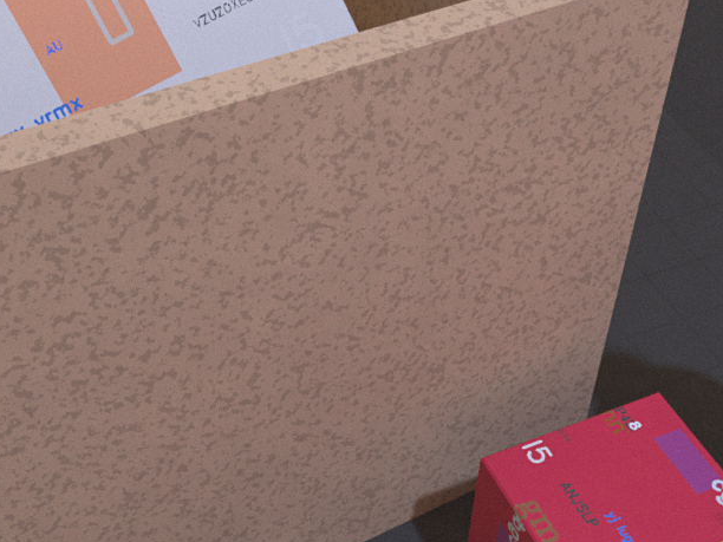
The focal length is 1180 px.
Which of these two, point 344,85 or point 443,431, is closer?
point 344,85

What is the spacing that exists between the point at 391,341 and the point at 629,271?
8.68 inches

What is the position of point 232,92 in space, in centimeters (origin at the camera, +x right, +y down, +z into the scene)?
(-3.1, -4.3, 28.7)

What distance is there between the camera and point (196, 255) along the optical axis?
310 millimetres

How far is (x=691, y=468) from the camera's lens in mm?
401

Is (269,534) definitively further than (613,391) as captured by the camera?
No

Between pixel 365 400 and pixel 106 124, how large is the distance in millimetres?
152

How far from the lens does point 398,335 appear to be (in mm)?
379

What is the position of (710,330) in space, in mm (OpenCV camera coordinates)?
(159, 27, 537)

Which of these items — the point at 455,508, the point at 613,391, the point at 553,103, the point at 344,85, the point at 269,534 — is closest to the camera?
the point at 344,85

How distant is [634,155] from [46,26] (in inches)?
7.61

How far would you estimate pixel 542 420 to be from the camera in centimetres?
46.3

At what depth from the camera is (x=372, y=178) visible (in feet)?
1.069

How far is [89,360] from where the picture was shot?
31.5 cm

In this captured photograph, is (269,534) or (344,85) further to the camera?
(269,534)

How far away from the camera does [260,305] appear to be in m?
0.336

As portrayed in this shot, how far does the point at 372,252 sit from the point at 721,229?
0.298m

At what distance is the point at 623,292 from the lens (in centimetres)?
55.3

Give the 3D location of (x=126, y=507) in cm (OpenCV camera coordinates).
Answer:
(-7.2, 7.3, 36.4)

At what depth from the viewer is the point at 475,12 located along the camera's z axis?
1.036 ft

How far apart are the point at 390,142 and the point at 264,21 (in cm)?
9.6

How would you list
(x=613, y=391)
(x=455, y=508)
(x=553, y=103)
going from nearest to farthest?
(x=553, y=103) < (x=455, y=508) < (x=613, y=391)
